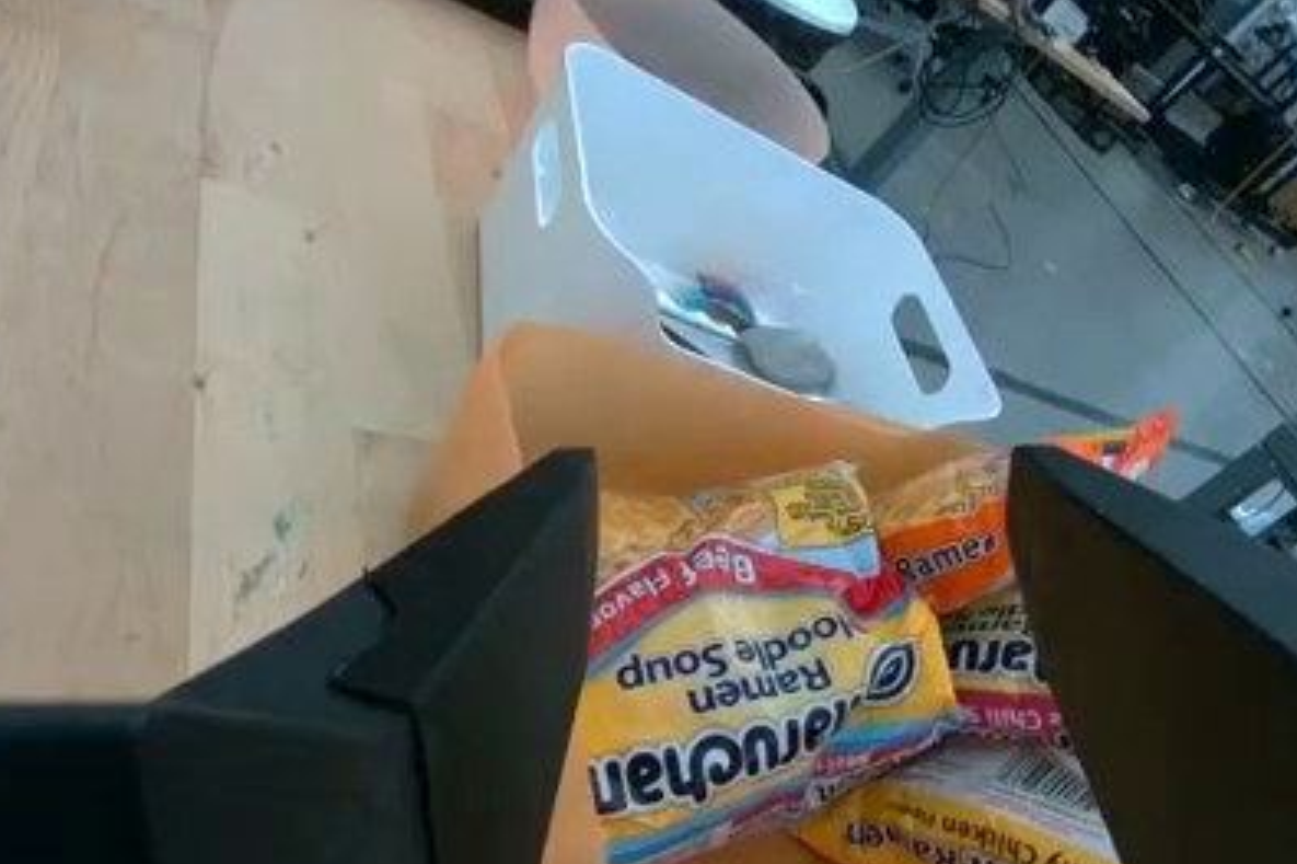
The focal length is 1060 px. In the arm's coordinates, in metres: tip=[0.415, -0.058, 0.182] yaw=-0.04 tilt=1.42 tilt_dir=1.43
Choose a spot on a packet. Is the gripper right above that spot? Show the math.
Packet: at (769, 688)
Going straight down, the gripper lands: below the image
Offset right in the image ≈ 0.087 m
Offset up in the image ≈ 0.094 m
Image right, in the arm's axes = (cos(yaw), sin(yaw)) = (cos(-0.04), sin(-0.04)) = (0.999, -0.040)
Image up, in the arm's axes = (-sin(yaw), cos(yaw)) = (0.040, 0.999)
Move = offset right * image right + offset up * image up = 0.087 * (0.999, -0.040) + 0.094 * (0.040, 0.999) = (0.091, 0.090) m
Goal = tip + move = (0.415, -0.058) + (0.091, 0.090) = (0.506, 0.032) m
Length of the move = sqrt(0.091^2 + 0.090^2) = 0.128 m
Lined up (within 0.02 m)? 0.128 >= 0.02, so no
